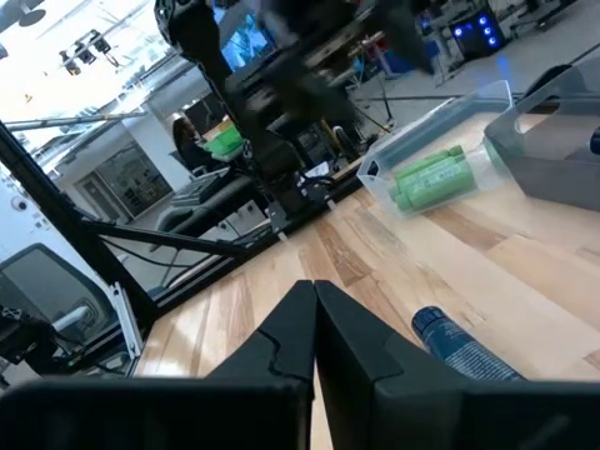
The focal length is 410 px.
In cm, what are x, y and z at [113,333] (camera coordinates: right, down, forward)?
(-36.7, 21.2, 76.9)

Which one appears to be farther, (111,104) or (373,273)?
(111,104)

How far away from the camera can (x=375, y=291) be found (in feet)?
1.470

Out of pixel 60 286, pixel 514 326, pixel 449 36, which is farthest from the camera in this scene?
pixel 449 36

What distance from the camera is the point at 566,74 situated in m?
0.480

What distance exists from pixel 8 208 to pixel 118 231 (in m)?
3.551

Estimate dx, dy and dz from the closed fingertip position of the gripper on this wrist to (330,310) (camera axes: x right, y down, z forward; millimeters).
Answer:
(2, -1, -25)

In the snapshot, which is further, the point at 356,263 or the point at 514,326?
the point at 356,263

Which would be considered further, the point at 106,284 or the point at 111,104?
the point at 111,104

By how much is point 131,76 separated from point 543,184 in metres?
4.437

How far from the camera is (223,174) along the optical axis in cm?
120.7

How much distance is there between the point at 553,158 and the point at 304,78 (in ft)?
0.780

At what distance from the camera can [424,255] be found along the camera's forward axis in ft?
1.493

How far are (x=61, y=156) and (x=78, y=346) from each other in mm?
3920

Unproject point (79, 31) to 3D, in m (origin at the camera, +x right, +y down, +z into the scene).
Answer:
(-2.145, -1.876, 3.783)

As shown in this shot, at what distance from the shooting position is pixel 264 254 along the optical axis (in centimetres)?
73.8

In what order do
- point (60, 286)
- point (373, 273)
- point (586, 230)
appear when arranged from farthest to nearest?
point (60, 286) → point (373, 273) → point (586, 230)

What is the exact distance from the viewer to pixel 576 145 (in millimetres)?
459

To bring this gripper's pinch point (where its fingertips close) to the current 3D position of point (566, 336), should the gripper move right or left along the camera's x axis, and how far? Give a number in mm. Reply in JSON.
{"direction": "right", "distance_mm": 176}

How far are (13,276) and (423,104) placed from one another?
324.9 centimetres

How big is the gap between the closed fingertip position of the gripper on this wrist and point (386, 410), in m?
0.056

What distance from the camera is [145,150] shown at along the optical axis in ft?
14.344

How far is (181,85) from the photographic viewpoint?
4.360 metres

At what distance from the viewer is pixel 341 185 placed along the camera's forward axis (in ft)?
2.521

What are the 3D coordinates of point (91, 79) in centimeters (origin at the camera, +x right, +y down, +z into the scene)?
(-209.7, -146.5, 393.5)

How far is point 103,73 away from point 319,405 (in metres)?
4.465

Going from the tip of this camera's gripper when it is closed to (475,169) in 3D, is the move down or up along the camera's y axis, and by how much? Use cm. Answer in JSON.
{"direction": "up", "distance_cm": 8.7}
